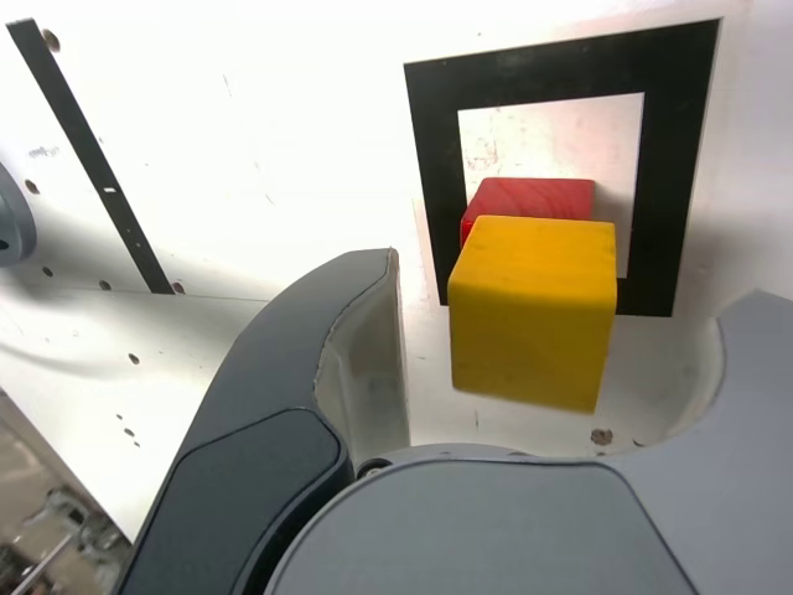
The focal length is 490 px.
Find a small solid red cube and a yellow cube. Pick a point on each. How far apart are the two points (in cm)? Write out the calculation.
Small solid red cube: pixel (518, 197), depth: about 17.1 cm
Yellow cube: pixel (504, 294), depth: about 11.9 cm
Gap across the image: about 3.9 cm
Depth gap = 17.1 - 11.9 = 5.2 cm
Straight-line distance = sqrt(gap across the image^2 + depth gap^2) = sqrt(3.9^2 + 5.2^2) = 6.5 cm
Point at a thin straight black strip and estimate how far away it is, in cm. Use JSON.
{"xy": [26, 34], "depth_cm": 22.3}
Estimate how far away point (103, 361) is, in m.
0.38
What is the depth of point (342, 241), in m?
0.23
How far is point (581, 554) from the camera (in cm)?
5.1
